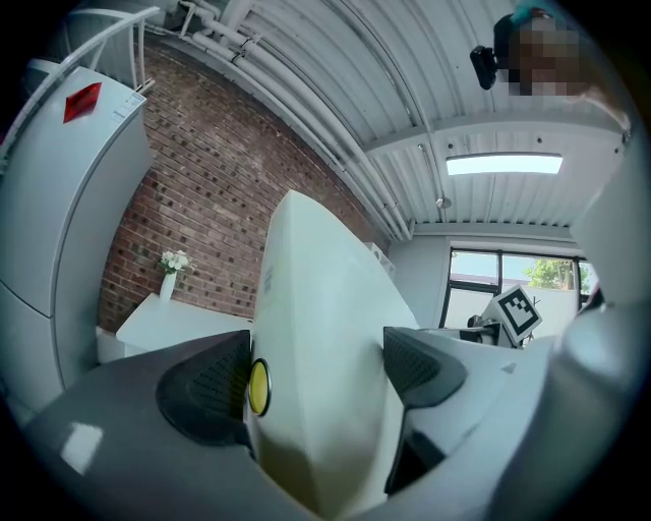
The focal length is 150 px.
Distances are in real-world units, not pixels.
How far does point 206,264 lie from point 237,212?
443 mm

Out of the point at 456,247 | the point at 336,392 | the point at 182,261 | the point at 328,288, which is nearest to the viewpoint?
the point at 336,392

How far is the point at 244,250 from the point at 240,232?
0.145 m

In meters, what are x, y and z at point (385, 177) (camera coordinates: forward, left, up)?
(1.971, -0.879, 1.162)

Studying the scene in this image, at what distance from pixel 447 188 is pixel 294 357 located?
2.639 meters

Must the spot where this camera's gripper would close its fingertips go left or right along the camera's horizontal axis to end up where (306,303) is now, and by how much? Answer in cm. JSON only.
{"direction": "left", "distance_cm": 1.7}

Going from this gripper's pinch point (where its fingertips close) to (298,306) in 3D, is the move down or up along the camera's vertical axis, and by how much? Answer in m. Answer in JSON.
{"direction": "up", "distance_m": 0.028}

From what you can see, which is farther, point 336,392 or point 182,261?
point 182,261

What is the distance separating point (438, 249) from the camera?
2.351m

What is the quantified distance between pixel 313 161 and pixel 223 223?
1.157 metres

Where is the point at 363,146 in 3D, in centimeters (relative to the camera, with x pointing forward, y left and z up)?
(157.6, -48.0, 135.3)

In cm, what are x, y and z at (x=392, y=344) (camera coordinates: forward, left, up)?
(7.9, -4.0, -5.1)

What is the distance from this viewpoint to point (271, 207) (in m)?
1.240

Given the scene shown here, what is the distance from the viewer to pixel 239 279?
1.098 meters

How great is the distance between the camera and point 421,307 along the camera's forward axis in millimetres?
2199

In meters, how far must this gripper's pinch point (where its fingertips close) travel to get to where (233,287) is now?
1.197

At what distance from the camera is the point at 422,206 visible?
226.9 cm

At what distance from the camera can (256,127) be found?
3.447 ft

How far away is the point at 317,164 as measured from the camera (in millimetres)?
1568

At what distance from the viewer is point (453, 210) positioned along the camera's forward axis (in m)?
2.028

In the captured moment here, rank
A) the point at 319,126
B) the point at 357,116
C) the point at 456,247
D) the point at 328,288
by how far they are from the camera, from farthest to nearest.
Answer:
the point at 456,247 → the point at 357,116 → the point at 319,126 → the point at 328,288

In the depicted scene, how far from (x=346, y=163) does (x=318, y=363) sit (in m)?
1.859

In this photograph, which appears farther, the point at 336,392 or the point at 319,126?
the point at 319,126

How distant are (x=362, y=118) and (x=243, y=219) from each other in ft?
5.322

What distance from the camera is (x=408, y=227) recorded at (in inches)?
105.60

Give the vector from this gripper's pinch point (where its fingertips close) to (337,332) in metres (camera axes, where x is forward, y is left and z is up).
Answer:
(-0.027, 0.000, 0.011)
